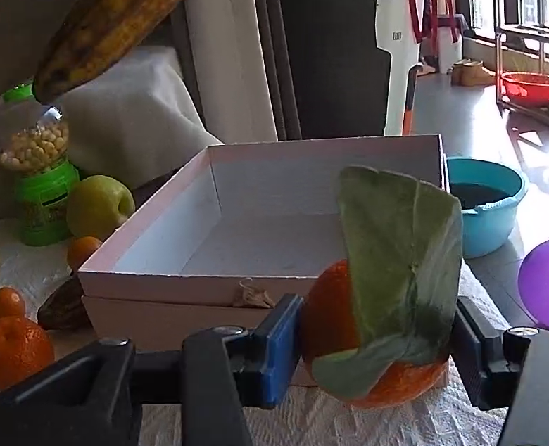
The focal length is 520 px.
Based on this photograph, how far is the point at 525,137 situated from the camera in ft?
6.666

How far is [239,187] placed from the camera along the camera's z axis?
1.478 ft

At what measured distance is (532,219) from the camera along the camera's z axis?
1432 mm

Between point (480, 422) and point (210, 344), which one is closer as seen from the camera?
point (210, 344)

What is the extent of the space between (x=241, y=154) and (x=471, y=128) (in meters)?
2.059

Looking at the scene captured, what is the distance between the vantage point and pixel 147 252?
1.167 feet

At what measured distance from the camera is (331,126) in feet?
3.860

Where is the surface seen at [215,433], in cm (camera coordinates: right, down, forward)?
(-0.9, 2.9, 6.7)

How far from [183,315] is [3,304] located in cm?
18.2

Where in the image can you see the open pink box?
(198, 271)

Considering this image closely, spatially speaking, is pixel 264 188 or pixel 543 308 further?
pixel 543 308

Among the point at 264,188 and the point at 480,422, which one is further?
the point at 264,188

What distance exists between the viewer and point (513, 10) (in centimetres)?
260.7

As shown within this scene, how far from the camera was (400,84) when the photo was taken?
1.520 metres

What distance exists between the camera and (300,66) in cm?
111.1

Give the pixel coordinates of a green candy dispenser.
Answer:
(40, 171)

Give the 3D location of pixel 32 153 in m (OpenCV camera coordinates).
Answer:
(-0.236, -0.061, 0.467)

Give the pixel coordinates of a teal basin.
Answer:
(484, 201)

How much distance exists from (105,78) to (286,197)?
25.4cm

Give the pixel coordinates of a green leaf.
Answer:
(388, 334)

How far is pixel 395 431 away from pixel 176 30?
632mm
